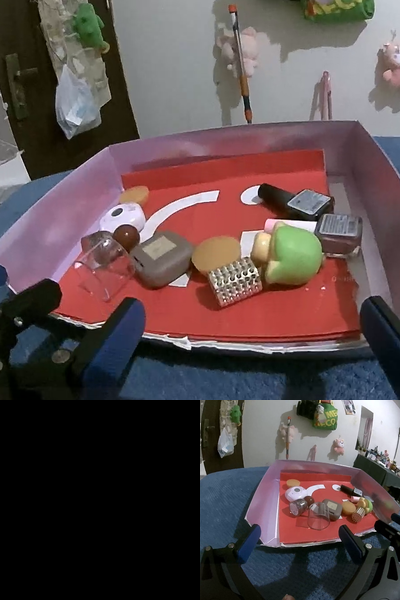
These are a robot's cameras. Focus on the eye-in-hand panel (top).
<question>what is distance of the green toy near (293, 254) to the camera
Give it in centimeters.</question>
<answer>Approximately 15.7 cm.</answer>
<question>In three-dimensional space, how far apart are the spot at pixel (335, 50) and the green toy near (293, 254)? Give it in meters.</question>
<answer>roughly 1.263 m</answer>
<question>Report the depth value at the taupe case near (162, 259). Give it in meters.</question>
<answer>It's about 0.202 m away.</answer>
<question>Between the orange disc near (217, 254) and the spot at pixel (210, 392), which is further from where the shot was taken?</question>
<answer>I'd go with the orange disc near (217, 254).</answer>
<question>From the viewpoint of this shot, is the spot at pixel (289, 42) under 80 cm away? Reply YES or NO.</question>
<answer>NO</answer>
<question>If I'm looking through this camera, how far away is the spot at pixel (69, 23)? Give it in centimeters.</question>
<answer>That's 92.0 cm.</answer>
